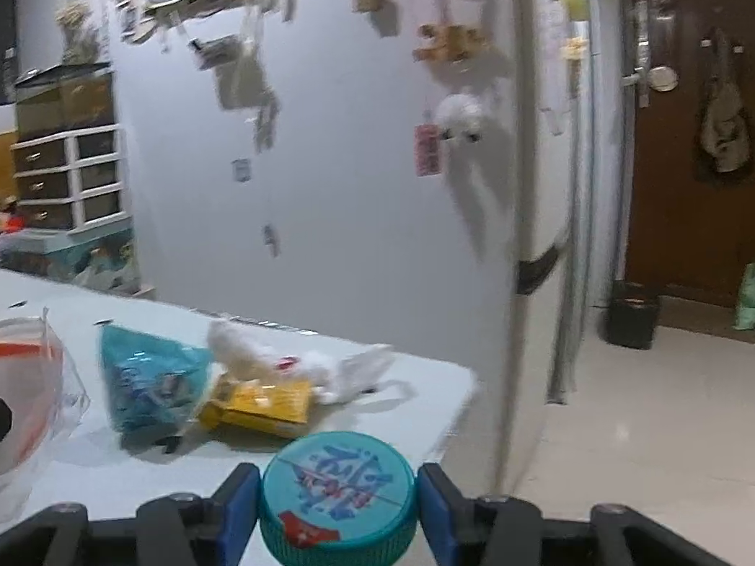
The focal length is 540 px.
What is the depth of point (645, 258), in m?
2.64
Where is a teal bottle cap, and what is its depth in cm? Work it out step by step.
Location: (337, 502)
Endpoints: (259, 507), (415, 507)
Size in pixels = 415 - 259 = 156 px
True size ≈ 3.8 cm
Depth = focal length * true size / size in pixels = 540 * 3.8 / 156 = 13.2 cm
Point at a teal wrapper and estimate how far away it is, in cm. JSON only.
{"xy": [147, 383], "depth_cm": 43.7}
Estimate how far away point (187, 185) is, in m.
1.37
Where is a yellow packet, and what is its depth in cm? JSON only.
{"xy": [258, 405], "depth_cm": 44.4}
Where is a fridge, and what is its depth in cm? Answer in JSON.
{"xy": [331, 166], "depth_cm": 113.5}
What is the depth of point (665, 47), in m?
2.15
